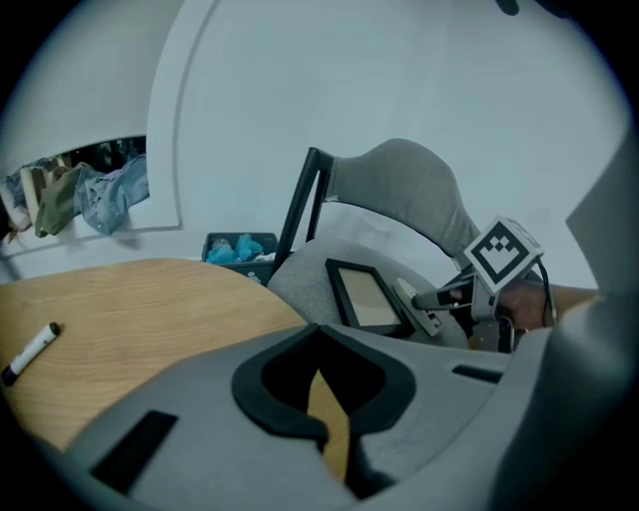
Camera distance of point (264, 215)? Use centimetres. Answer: Somewhere near 61.6 cm.
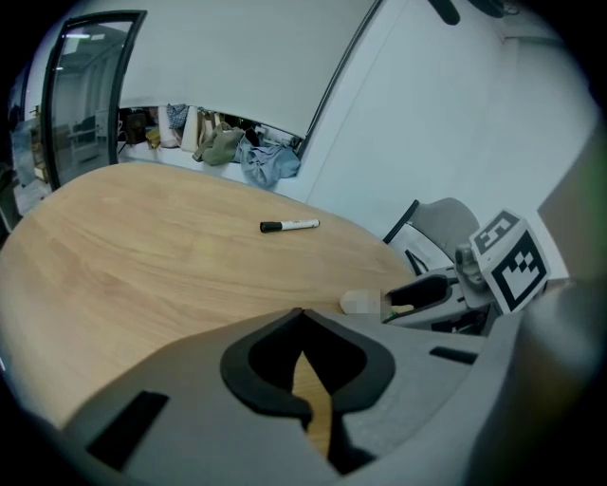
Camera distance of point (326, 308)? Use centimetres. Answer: Somewhere near 18.1 cm.
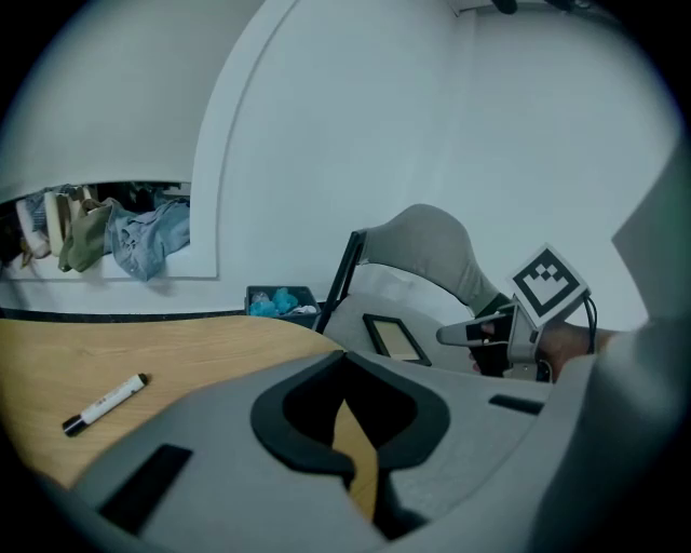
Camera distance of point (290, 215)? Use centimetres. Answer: Somewhere near 61.3 cm.
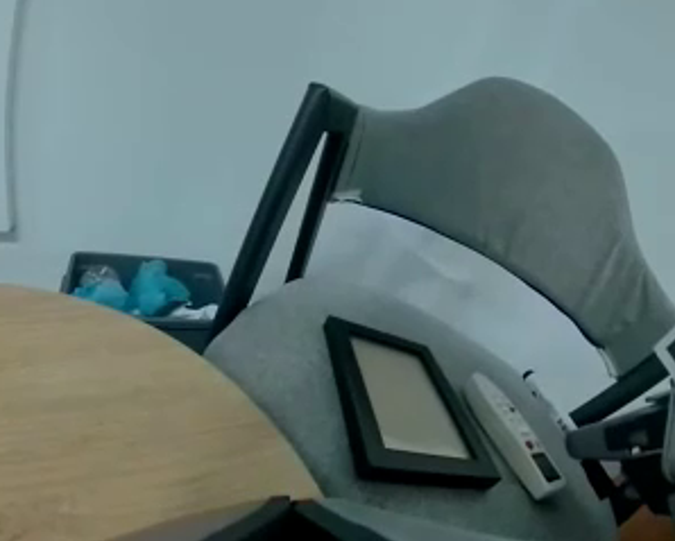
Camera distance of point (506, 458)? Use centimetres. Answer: Somewhere near 24.5 cm.
